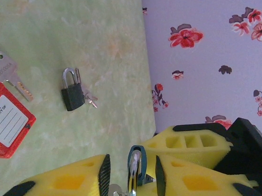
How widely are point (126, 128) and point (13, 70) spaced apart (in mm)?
293

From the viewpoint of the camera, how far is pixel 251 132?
0.134 m

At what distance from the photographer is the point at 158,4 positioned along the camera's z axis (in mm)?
661

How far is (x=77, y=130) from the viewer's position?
250 mm

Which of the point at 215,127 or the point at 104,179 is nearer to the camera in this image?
the point at 104,179

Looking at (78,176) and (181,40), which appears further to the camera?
(181,40)

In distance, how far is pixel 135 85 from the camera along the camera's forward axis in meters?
0.506

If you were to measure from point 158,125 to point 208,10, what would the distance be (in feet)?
1.519

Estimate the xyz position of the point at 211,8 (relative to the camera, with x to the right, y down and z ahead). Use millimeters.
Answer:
(271, -302, 616)

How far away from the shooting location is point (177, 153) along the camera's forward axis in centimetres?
12.1

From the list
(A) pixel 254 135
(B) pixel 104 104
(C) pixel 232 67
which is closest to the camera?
(A) pixel 254 135

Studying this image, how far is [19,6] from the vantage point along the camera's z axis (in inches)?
6.84

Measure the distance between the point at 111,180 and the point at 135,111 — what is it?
19.8cm

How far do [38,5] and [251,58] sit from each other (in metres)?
0.660

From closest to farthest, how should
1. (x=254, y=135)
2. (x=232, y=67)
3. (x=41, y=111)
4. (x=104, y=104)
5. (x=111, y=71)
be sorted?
(x=254, y=135), (x=41, y=111), (x=104, y=104), (x=111, y=71), (x=232, y=67)

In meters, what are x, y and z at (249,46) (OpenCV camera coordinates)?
(0.396, -0.173, 0.612)

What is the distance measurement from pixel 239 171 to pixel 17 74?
195 millimetres

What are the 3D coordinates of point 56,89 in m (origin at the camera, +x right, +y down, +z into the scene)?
(-0.088, -0.010, 0.217)

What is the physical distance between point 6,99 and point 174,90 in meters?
0.639

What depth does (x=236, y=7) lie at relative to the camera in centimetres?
59.5

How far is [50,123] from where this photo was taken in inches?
8.07

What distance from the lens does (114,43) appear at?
0.387 meters
